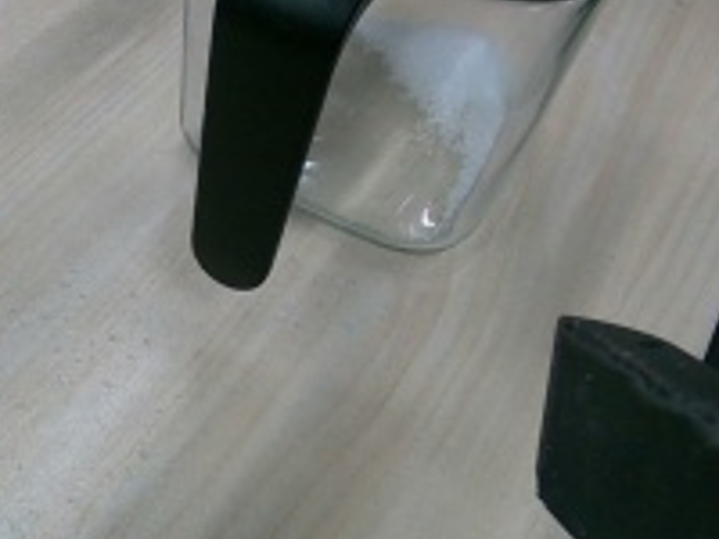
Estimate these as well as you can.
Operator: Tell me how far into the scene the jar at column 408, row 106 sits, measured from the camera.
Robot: Roughly 14.6 cm.
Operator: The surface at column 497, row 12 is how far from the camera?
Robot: I'd say 12.9 cm.
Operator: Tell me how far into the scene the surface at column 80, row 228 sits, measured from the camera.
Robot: 16.5 cm or so.
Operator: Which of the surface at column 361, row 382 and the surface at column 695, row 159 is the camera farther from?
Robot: That's the surface at column 695, row 159.
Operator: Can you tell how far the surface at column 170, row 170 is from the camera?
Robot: About 18.0 cm from the camera.
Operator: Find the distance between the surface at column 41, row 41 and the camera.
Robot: Roughly 19.7 cm.
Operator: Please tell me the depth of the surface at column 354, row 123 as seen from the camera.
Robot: It's about 15.2 cm away.
